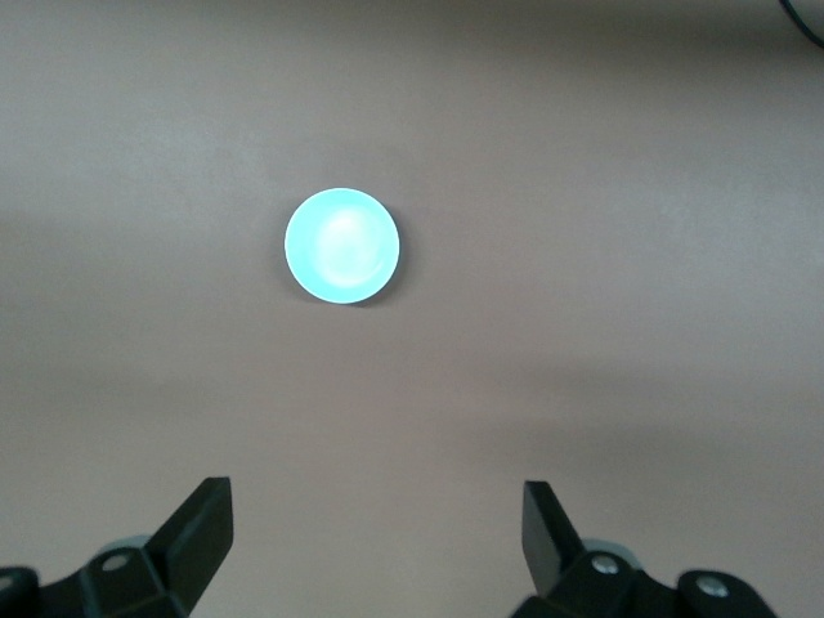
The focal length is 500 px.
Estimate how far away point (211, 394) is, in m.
0.59
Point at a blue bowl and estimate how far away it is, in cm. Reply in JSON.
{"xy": [343, 246], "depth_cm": 56.0}
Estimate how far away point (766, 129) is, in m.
0.55
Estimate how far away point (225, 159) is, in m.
0.56
